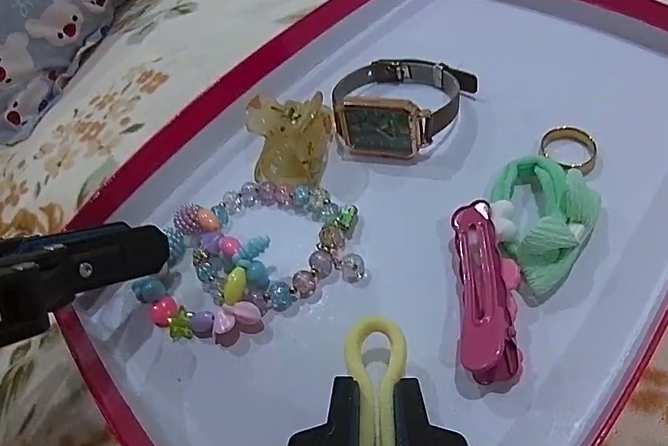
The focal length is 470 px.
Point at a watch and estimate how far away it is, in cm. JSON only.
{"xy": [374, 125], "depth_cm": 17.7}
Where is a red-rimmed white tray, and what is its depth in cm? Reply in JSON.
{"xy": [654, 80], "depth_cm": 17.2}
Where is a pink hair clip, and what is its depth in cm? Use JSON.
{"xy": [489, 350], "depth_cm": 12.0}
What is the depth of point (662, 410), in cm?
10.7
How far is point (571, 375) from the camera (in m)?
0.123
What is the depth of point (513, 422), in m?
0.121
